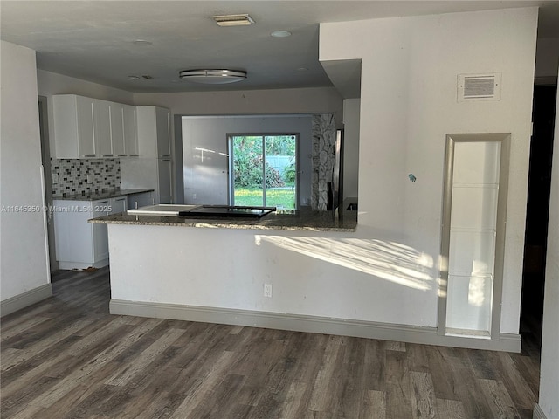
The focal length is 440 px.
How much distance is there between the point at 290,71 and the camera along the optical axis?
5.07 m

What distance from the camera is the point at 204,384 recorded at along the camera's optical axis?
107 inches

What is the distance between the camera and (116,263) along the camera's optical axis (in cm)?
386

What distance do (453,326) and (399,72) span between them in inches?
75.0

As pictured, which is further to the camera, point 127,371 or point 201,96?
point 201,96

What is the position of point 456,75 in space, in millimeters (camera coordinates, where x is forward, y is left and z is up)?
(3055, -1220, 925)

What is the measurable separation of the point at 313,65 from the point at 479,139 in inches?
89.2

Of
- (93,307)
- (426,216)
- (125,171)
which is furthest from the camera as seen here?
(125,171)

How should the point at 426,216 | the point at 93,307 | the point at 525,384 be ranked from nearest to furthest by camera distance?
the point at 525,384 → the point at 426,216 → the point at 93,307

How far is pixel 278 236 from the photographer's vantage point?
3.49 metres

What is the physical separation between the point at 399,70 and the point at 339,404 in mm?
2253

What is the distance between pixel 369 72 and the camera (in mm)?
3203

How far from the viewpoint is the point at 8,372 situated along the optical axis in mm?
2879

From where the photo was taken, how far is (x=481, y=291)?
10.6 feet

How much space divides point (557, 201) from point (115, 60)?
4130mm

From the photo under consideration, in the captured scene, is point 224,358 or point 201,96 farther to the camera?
point 201,96

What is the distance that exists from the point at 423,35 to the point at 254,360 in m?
2.54

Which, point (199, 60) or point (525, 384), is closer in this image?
point (525, 384)

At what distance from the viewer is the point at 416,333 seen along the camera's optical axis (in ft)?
10.8

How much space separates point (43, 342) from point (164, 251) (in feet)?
3.65

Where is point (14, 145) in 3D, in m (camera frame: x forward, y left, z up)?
(3.93, 2.35, 0.57)

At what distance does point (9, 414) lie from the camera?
2412 mm

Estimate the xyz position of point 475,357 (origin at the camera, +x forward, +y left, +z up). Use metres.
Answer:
(3.10, -1.37, -1.04)
